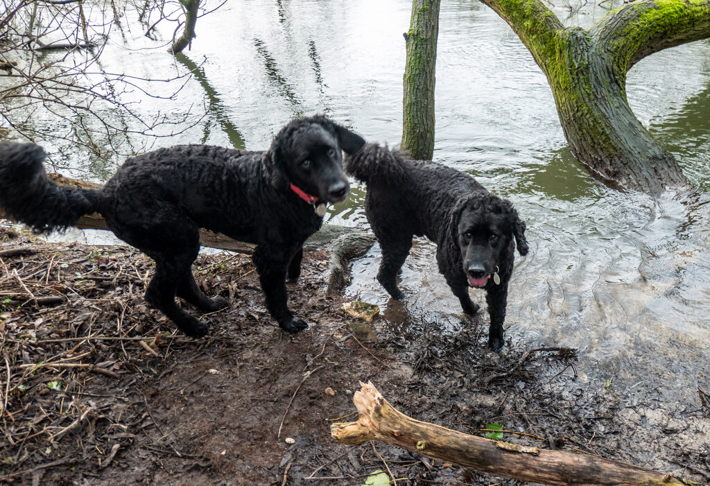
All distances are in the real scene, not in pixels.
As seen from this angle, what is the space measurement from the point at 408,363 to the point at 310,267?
5.58 ft

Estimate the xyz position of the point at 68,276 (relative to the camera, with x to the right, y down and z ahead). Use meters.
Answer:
(-2.72, 0.32, 4.26)

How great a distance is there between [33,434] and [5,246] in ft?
9.51

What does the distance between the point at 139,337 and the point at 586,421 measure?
347cm

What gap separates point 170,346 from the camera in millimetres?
3658

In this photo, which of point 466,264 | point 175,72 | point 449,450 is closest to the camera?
point 449,450

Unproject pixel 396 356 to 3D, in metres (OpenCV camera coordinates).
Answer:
(0.36, 0.99, 3.92)

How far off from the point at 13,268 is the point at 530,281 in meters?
5.26

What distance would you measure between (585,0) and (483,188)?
47.9ft

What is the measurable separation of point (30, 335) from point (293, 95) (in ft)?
26.6

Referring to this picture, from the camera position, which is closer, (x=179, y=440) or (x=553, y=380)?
(x=179, y=440)

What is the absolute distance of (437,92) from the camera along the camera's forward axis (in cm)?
1004

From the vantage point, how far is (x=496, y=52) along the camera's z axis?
12305 millimetres

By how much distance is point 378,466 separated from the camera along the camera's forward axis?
2.85m

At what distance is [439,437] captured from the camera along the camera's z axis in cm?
237

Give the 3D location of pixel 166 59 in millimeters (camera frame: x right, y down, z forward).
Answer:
(-5479, -5328, 12992)

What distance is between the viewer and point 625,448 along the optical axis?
2.99 meters

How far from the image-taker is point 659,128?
26.7ft

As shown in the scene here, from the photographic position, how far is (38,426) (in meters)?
2.81

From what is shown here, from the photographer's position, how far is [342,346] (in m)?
3.87

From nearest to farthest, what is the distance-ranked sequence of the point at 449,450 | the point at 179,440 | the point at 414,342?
the point at 449,450, the point at 179,440, the point at 414,342

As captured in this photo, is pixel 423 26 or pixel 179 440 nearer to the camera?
pixel 179 440

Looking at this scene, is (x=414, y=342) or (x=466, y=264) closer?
(x=466, y=264)
